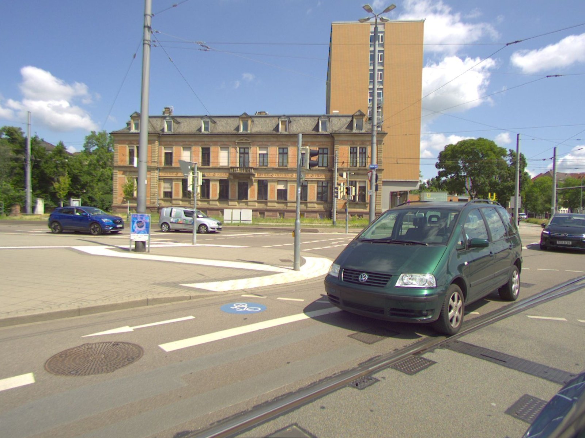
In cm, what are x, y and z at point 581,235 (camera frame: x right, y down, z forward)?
(1168, 62, 1525)

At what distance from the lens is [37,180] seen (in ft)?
152

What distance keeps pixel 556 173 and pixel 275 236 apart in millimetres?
48067

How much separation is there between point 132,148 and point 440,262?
50.1 metres

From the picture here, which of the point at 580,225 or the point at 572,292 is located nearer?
the point at 572,292

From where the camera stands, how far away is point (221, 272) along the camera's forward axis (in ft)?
28.2

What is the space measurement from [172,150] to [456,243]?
47076 millimetres

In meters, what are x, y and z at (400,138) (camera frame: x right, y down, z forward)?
(21.34, -15.43, 72.77)

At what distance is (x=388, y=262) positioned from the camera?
476 centimetres

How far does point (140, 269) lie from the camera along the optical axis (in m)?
8.41

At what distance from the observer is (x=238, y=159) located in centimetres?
4750

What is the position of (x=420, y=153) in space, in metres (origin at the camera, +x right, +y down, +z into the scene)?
(25.02, -12.47, 72.12)

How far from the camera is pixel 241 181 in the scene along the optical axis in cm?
4767

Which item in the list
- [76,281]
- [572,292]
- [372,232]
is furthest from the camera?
[572,292]

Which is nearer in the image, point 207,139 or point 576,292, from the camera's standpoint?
point 576,292

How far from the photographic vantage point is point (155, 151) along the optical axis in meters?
47.4

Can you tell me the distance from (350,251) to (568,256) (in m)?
12.7

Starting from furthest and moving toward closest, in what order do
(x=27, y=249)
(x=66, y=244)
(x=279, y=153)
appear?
(x=279, y=153), (x=66, y=244), (x=27, y=249)

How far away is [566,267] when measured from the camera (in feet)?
35.6

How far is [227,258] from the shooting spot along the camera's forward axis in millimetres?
11041

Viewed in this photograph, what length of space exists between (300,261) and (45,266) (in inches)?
266

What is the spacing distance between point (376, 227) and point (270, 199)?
41.2 meters
